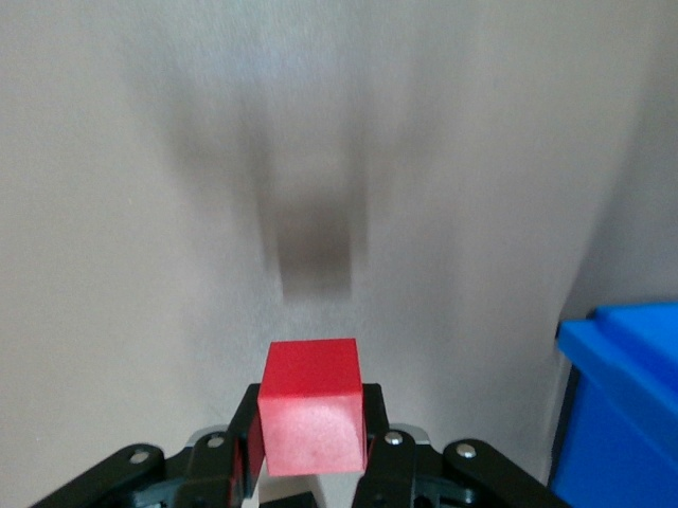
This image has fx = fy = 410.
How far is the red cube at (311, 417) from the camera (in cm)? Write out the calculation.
Actual span ~ 4.8 cm
Edge pixels: (306, 340), (315, 475)
Span in pixels = sqrt((315 - 306)**2 + (475 - 340)**2) = 135 px
Distance from the camera = focal length * actual span / span in pixels = 410 * 4.8 / 135 = 14.6 cm
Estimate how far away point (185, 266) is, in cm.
19.9
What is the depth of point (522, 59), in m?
0.179
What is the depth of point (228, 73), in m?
0.170
